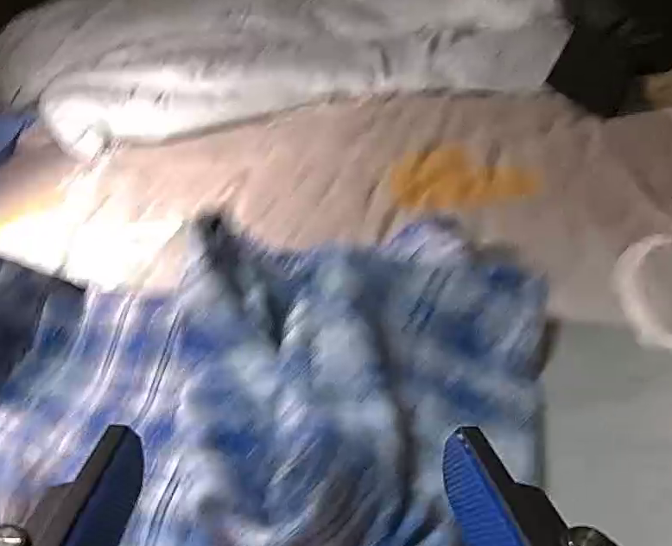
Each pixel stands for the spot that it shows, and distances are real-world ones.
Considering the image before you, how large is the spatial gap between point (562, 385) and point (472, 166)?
271mm

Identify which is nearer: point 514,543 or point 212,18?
point 514,543

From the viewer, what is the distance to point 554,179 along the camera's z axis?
1.376ft

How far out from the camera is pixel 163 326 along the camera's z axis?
11.56 inches

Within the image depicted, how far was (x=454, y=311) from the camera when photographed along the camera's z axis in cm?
26.0

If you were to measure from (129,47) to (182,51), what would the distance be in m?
0.121

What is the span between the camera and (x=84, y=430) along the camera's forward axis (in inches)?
9.82

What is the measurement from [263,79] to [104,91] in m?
0.268

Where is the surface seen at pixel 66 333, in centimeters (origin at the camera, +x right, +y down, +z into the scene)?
(-18.0, 3.9, 32.1)

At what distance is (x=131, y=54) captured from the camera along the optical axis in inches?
30.78

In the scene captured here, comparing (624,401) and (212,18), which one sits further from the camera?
(212,18)

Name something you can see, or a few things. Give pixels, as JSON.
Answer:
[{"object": "shirt", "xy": [245, 396]}]

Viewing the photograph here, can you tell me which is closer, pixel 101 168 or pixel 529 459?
pixel 529 459

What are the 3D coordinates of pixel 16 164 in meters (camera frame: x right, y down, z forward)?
(-0.613, -0.218, 0.881)

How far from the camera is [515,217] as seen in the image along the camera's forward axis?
38.5 cm

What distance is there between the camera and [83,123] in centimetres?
75.2

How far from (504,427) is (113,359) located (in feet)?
0.716

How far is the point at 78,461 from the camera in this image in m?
0.230
